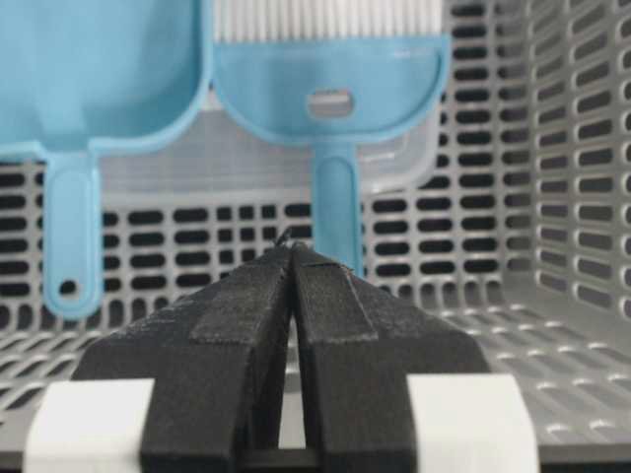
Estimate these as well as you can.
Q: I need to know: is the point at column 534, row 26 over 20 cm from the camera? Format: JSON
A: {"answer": true}
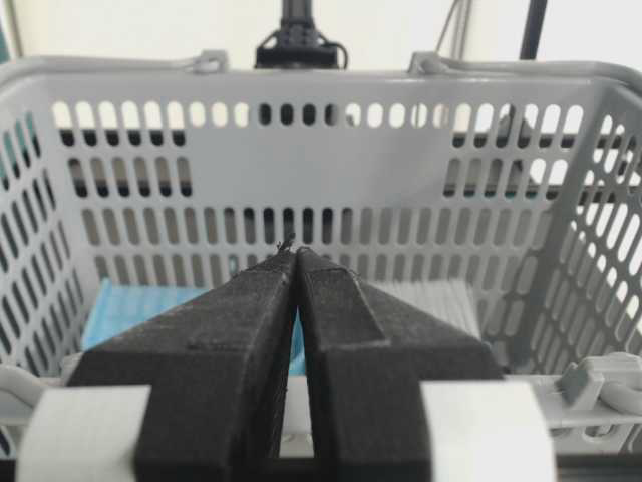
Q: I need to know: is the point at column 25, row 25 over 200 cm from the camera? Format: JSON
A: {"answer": false}
